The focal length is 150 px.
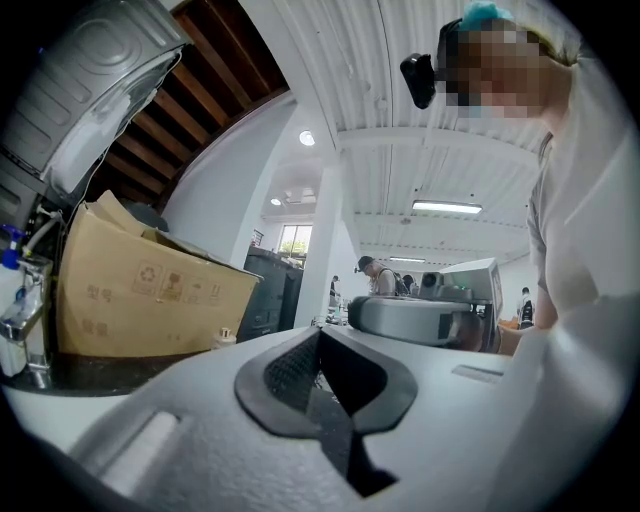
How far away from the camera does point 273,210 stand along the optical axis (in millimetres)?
7557

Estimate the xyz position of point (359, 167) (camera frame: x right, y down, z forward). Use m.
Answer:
(0.621, -1.342, 2.094)

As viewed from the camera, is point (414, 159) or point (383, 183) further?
point (383, 183)

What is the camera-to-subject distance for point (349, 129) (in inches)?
59.60

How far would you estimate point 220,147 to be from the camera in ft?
4.341

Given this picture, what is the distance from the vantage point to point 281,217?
25.039 ft

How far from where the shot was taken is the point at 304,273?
4.993ft

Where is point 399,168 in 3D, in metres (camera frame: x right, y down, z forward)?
(1.202, -1.291, 1.926)

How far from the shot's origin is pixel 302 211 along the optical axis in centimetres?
717.3

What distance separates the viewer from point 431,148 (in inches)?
56.50

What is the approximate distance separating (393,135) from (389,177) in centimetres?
88.5

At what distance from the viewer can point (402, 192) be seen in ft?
7.878

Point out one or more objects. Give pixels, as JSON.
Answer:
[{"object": "small pale-capped bottle", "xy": [227, 339]}]

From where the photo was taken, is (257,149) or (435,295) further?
(257,149)

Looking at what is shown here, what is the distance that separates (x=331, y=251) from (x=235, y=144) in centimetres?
145.5

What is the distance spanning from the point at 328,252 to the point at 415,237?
3.709 meters

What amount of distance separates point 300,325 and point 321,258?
2.278ft

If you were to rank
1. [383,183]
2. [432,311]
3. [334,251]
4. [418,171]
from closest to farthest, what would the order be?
[432,311] → [334,251] → [418,171] → [383,183]
